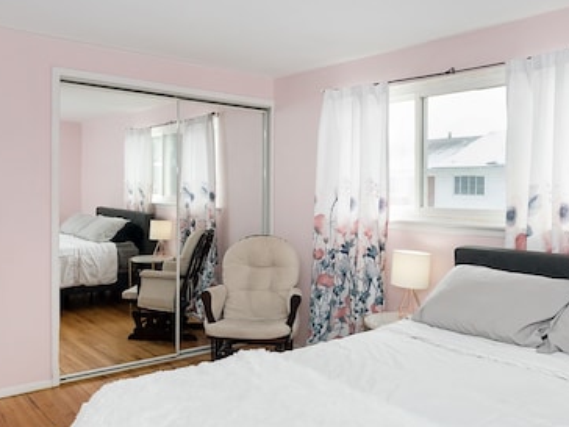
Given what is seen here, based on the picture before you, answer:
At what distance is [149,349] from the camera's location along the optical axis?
444 cm

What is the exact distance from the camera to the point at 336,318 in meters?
4.23

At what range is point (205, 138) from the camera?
4.57 meters

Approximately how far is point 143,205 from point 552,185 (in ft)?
9.60

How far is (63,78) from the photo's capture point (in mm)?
3847

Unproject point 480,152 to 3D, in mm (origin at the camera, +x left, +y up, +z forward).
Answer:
(-1302, 406, 3569)

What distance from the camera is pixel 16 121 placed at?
3663 mm

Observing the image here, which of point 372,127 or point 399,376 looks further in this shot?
point 372,127

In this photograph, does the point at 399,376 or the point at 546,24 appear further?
the point at 546,24

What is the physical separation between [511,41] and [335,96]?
143 centimetres

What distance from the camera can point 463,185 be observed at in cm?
365

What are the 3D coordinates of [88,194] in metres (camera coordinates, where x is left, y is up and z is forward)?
(1.43, 0.14, 4.04)

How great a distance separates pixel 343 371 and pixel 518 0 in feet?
7.18

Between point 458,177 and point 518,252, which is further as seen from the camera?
point 458,177

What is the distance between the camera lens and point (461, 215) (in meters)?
3.64

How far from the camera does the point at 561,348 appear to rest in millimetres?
2433

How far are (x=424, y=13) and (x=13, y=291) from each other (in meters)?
3.18

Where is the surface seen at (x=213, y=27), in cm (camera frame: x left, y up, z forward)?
(45, 120, 349)

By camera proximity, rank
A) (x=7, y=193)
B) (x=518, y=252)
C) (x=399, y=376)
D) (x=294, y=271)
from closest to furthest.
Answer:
(x=399, y=376), (x=518, y=252), (x=7, y=193), (x=294, y=271)

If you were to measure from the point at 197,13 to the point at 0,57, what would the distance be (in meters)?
1.38

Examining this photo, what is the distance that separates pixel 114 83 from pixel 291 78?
1.54 metres

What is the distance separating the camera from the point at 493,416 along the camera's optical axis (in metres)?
1.83

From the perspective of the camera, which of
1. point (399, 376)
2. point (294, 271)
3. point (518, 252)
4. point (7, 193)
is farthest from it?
point (294, 271)
